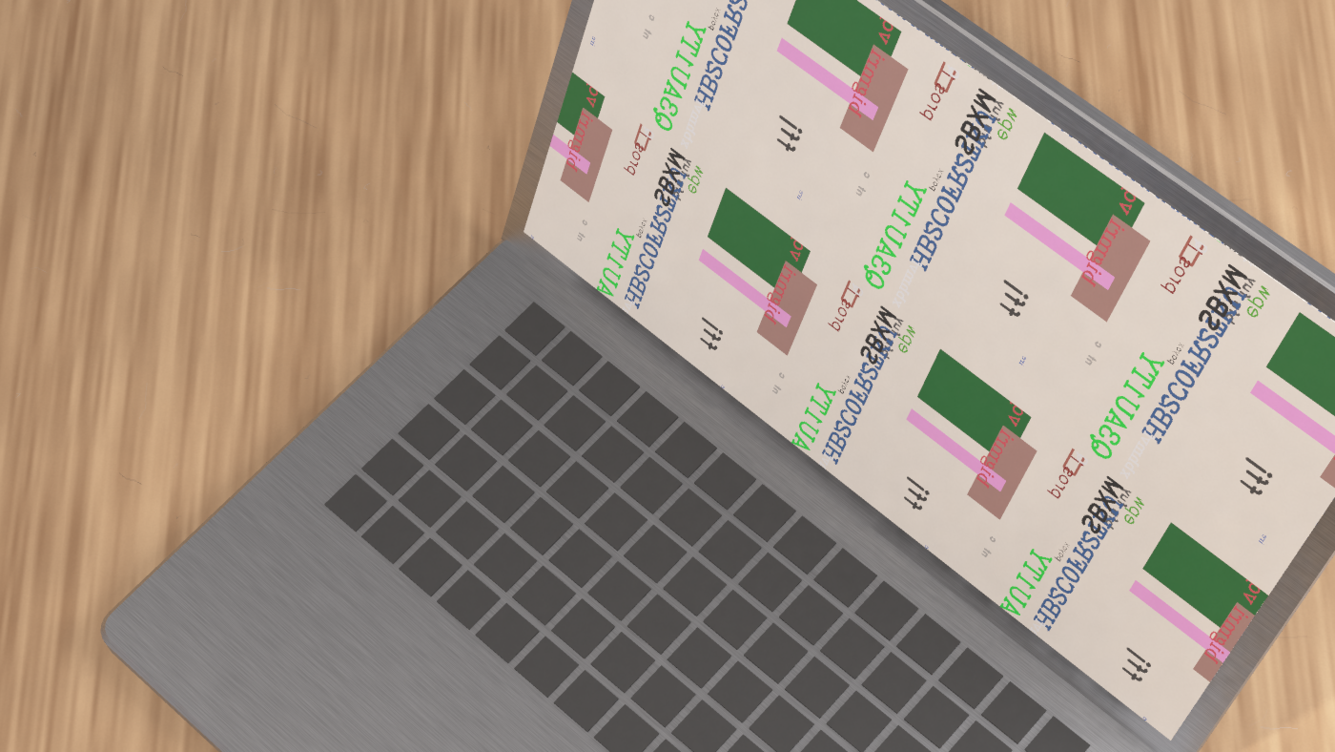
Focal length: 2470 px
[request] Measure the straight-line distance from the spot at pixel (1116, 730) to the laptop seen at (790, 430). (Unit: centimeters) Digits only.
[reply] 15.6
[request] please estimate depth for the spot at pixel (650, 417)
(Unit: centimeters) Digits only.
[reply] 90.9
[request] Depth to the laptop seen at (790, 430), please. (Unit: centimeters) Digits only.
[reply] 89.3
[request] What is the depth value of the spot at pixel (407, 697) in centimeters? Digits only.
[reply] 86.4
[request] What's the depth to the spot at pixel (1116, 730) in centimeters? Digits only.
[reply] 85.3
[request] Find the distance between the spot at pixel (488, 532) and the camera. (Unit: centimeters) Digits only.
[reply] 89.0
[request] What's the depth of the spot at pixel (613, 190) in this frame in centimeters? Digits only.
[reply] 89.7
